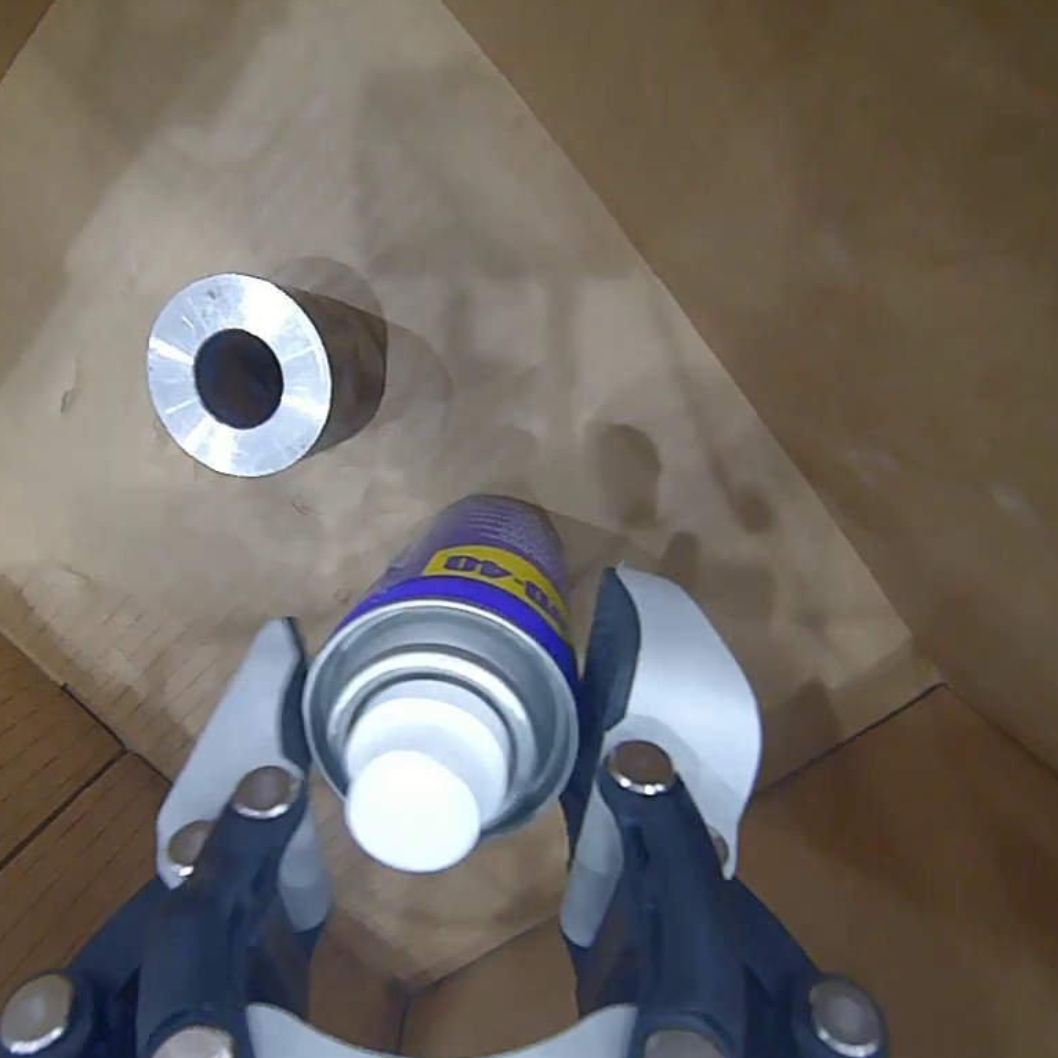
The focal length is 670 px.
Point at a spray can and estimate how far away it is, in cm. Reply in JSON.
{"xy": [439, 706], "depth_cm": 8.9}
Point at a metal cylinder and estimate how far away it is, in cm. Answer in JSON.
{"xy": [254, 377], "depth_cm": 14.5}
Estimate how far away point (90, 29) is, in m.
0.15
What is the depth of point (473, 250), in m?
0.16
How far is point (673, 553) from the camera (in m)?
0.19
